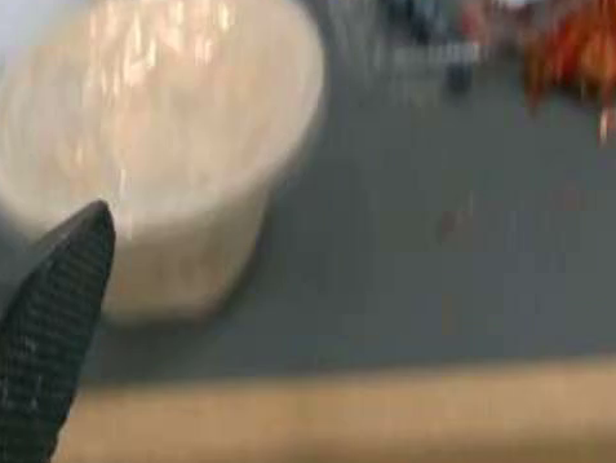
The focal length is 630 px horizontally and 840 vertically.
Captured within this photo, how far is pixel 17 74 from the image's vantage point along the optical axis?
0.284 m

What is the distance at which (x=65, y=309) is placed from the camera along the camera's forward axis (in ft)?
0.336

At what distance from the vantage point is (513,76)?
16.67 inches

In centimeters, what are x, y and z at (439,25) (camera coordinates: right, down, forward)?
(9.6, -11.2, 44.7)

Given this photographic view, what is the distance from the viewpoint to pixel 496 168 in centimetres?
34.1

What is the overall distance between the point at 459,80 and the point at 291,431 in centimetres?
24.2

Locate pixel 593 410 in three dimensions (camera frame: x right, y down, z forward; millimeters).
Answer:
(101, 47, 226)

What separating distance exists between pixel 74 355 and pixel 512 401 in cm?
17.0

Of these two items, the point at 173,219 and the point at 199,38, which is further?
the point at 199,38

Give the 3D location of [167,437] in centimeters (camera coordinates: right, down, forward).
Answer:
(-4.9, 5.3, 22.6)

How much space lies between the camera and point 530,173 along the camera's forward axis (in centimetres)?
33.8

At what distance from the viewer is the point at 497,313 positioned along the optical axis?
10.36 inches

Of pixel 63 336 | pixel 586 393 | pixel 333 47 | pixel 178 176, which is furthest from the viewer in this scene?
pixel 333 47

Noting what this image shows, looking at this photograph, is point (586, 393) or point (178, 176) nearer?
point (586, 393)

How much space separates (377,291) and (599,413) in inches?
3.64

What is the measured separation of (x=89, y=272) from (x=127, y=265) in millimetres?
132

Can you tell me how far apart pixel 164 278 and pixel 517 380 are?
13.6 cm

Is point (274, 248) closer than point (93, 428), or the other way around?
point (93, 428)

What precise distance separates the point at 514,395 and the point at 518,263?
6.5 cm

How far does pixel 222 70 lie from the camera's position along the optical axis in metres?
0.341

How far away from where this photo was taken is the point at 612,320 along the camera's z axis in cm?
25.8

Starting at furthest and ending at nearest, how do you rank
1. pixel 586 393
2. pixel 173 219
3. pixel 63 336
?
pixel 586 393, pixel 173 219, pixel 63 336

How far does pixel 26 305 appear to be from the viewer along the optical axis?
0.297 ft
